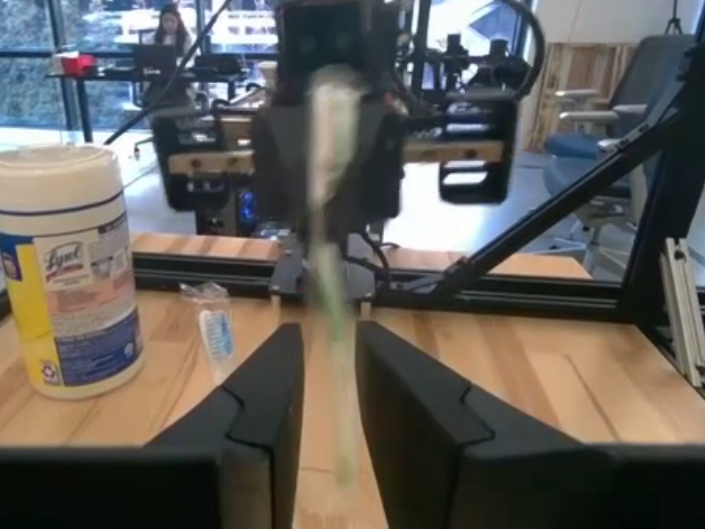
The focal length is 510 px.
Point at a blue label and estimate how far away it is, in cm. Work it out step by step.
Position in the image: (99, 355)
Endpoints: (61, 365), (136, 339)
Apparent size = sqrt((136 - 61)^2 + (365 - 339)^2) = 79 px
Real size: about 6.8 cm
Distance = focal length * real size / apparent size = 510 * 6.8 / 79 = 43.9 cm
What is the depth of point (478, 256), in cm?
58.7
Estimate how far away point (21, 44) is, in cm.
463.1
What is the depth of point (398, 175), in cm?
24.6
